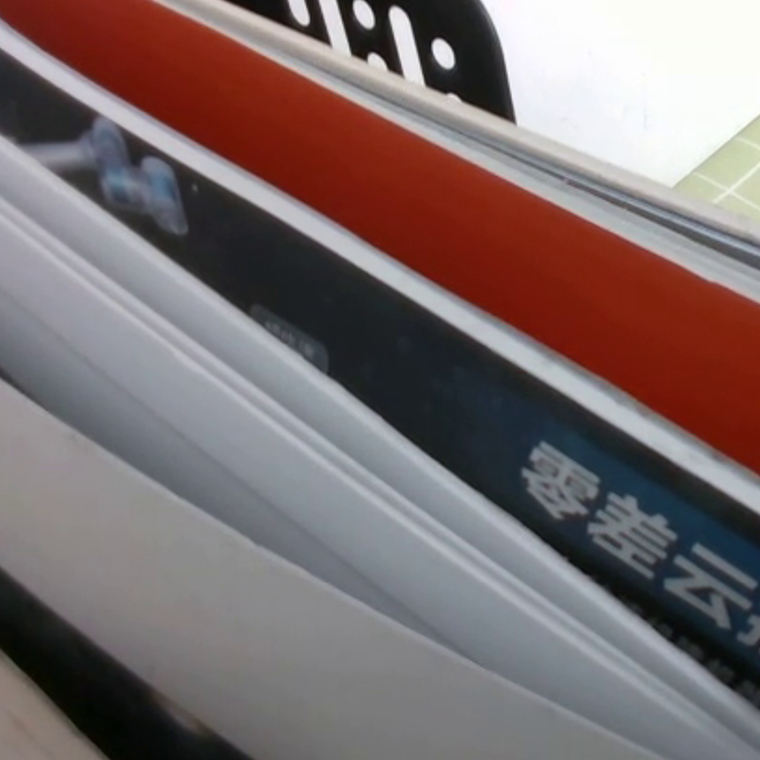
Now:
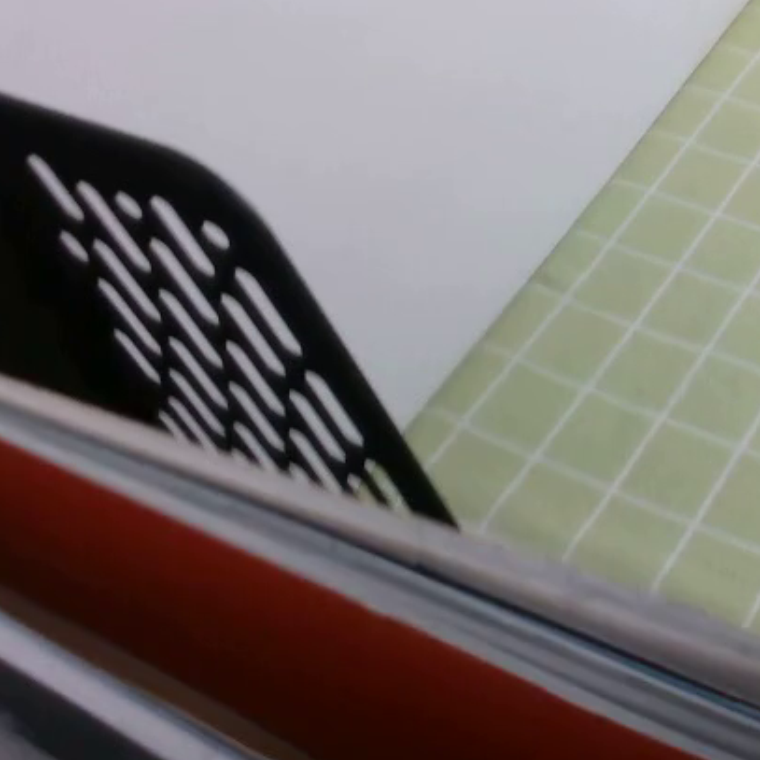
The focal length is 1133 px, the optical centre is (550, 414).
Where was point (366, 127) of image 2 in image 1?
[510, 52]
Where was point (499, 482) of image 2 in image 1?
hidden
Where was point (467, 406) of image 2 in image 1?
hidden
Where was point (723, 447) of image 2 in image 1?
hidden
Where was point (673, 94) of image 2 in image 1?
[756, 117]
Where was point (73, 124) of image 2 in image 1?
out of view
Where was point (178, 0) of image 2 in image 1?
out of view
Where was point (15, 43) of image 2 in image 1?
out of view
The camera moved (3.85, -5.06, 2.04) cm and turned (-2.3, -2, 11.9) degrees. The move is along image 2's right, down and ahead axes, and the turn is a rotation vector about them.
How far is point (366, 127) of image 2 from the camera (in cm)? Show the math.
Match in image 1: (510, 52)
Lens distortion: small
Without the rotation = (510, 52) rotated by (2.3, 2, -11.9) degrees = (470, 14)
Disparity in y = 14 - 127 = -113 px
Pixels from centre = 14 - 414 = -400 px
Depth = (focal length * move down - pixels from centre * move ahead) / disparity = (1133 * (-5.06) - (-400) * 2.04) / (-113) = (-5732.98 - (-816)) / (-113) = -4916.98 / (-113) = 43.5 cm
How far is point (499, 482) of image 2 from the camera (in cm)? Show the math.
Match in image 1: hidden, so can't triangulate
Estimated depth ≈ 55.3 cm
